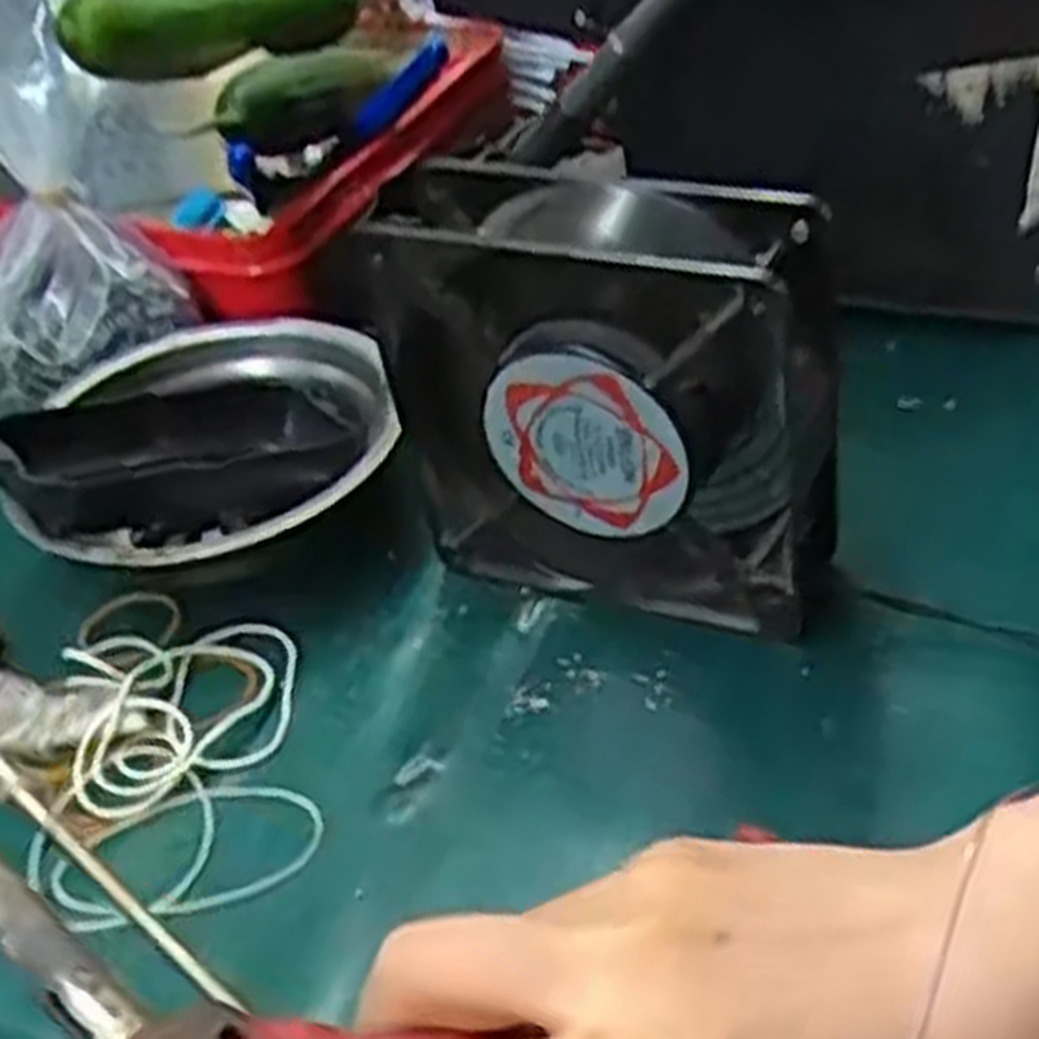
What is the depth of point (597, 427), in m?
0.374
